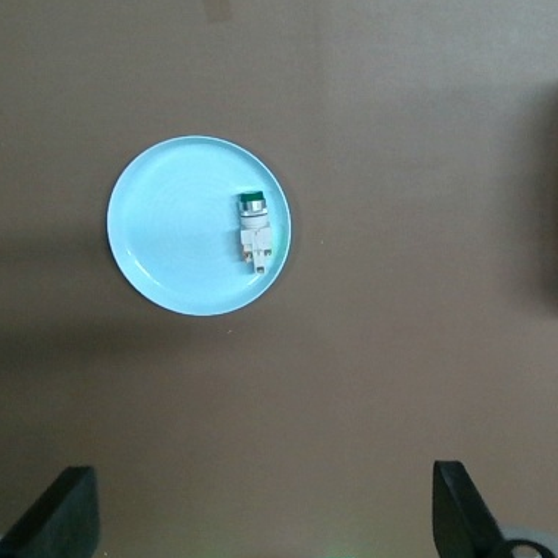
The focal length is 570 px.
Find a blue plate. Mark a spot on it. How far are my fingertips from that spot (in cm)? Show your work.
Where the fingertips would meet: pixel (268, 476), depth ≈ 16.4 cm
Blue plate: pixel (174, 226), depth ≈ 58.5 cm
Forward = object depth - fingertip depth = 58.5 - 16.4 = 42.1 cm
Right of the fingertips ≈ -12.4 cm
Down from the fingertips ≈ -9.8 cm
Distance = √(forward² + right² + down²) = √(42.1² + (-12.4)² + (-9.8)²) = 45.0 cm
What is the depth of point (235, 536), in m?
0.685
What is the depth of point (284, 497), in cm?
67.3
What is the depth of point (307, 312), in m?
0.617
